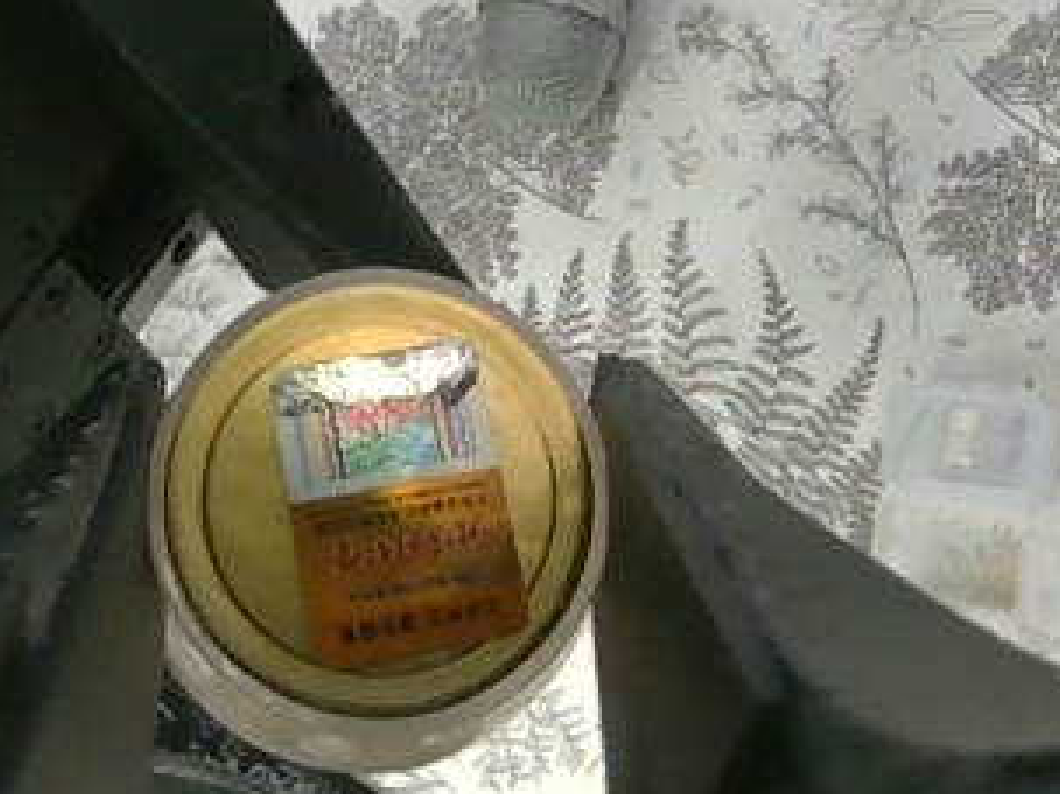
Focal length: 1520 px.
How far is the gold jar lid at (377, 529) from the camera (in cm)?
12.9
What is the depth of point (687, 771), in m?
0.084
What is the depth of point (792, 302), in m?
0.445
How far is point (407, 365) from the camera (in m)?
0.132
